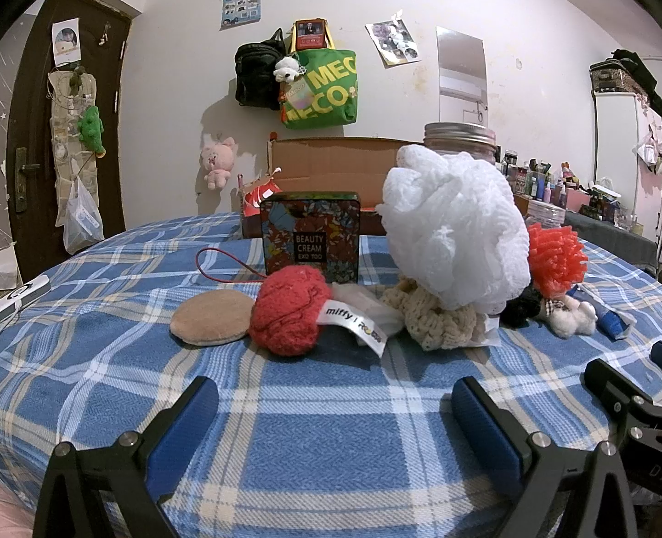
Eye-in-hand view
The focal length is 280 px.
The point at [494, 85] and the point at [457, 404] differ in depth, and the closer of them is the point at [457, 404].
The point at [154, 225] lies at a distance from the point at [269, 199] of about 18 in.
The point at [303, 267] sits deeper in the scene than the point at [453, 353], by 1 in.
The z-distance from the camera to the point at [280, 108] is 44 in.
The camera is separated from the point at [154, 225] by 20 in.
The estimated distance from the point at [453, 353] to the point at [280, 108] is 51 in.
